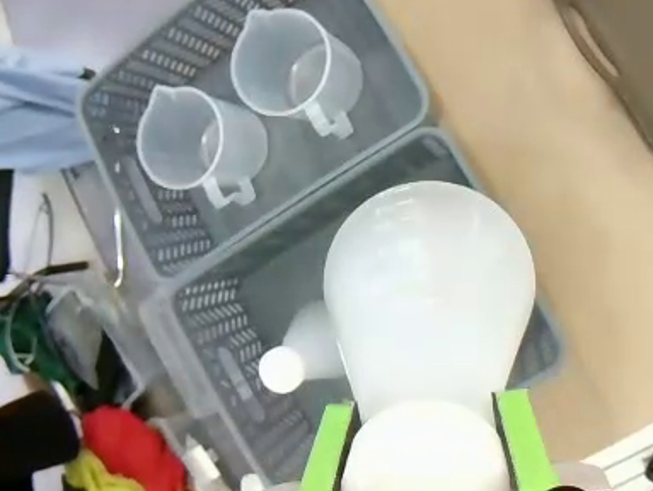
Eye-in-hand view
Estimate the distance between the camera and the surface at 150,290. 1807 mm
Is the translucent white conical flask at 428,295 at less than 300 mm from the camera? True or false? true
